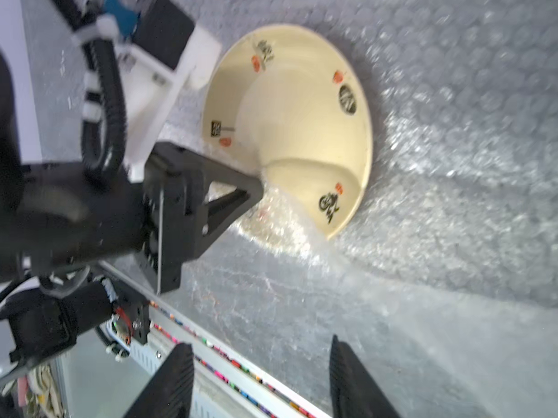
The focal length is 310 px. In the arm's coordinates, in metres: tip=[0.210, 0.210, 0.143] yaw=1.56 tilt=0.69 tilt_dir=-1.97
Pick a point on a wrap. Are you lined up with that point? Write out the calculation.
Wrap: pixel (479, 111)
Going straight down, the gripper lands at: (381, 237)
Offset right in the picture ≈ 0.042 m
Offset up in the picture ≈ 0.074 m
Picture right, in the arm's axes = (cos(yaw), sin(yaw)) = (cos(1.56), sin(1.56)) = (0.011, 1.000)
Picture up, in the arm's axes = (-sin(yaw), cos(yaw)) = (-1.000, 0.011)
Move = offset right × picture right + offset up × picture up = 0.042 × (0.011, 1.000) + 0.074 × (-1.000, 0.011) = (-0.074, 0.043) m
New position = tip + move = (0.210, 0.210) + (-0.074, 0.043) = (0.136, 0.253) m
Length of the move = √((-0.074)² + 0.043²) = 0.086 m
Lined up (within 0.02 m)? 0.086 ≥ 0.02, so no
